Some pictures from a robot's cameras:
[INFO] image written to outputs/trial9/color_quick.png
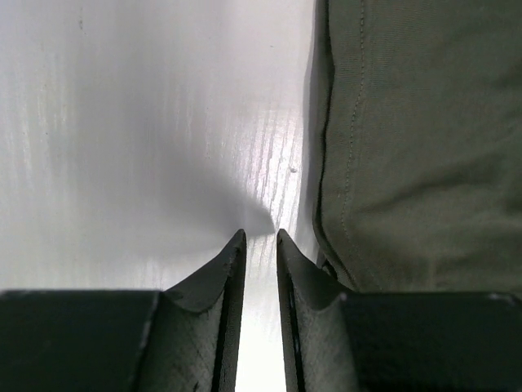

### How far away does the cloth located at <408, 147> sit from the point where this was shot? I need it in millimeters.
155 millimeters.

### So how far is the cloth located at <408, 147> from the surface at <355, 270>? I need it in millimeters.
Roughly 67 millimeters in a straight line.

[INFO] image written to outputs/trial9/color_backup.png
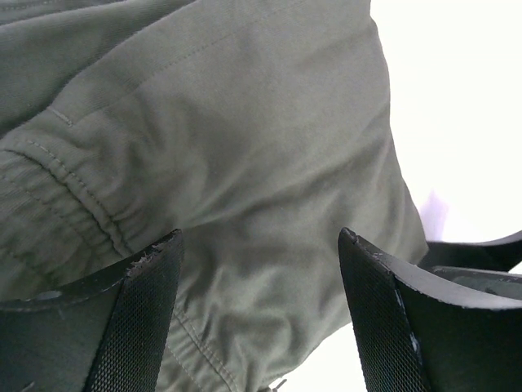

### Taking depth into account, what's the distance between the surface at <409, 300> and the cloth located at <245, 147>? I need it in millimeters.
117 millimeters

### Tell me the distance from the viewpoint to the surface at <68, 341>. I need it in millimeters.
The depth is 65 millimeters.

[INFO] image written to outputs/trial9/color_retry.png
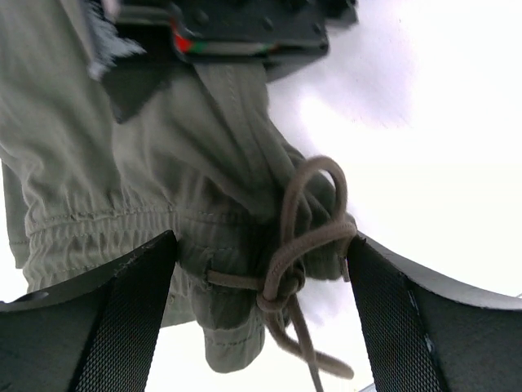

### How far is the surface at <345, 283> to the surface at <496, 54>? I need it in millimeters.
I'd say 126 millimeters.

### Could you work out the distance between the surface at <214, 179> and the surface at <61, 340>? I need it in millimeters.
They're about 68 millimeters apart.

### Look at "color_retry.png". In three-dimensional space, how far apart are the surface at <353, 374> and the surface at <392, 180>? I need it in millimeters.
Around 104 millimeters, point to point.

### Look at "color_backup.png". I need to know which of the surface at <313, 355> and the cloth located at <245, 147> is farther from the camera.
I think the surface at <313, 355>.

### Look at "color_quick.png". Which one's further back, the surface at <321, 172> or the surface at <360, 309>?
the surface at <321, 172>

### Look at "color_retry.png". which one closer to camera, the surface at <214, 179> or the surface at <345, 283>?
The closer one is the surface at <214, 179>.

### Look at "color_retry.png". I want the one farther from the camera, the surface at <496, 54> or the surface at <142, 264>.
It's the surface at <496, 54>.

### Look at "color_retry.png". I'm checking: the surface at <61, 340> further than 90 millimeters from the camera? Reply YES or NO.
NO

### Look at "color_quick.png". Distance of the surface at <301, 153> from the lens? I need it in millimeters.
Its depth is about 150 millimeters.

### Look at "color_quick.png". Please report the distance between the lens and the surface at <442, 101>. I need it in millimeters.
Somewhere near 152 millimeters.

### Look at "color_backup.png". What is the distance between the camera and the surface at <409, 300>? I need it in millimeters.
Roughly 79 millimeters from the viewpoint.

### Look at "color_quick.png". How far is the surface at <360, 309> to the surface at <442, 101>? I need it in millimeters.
About 151 millimeters, straight-line.

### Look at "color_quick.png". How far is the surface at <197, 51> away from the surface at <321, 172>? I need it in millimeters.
I'd say 74 millimeters.

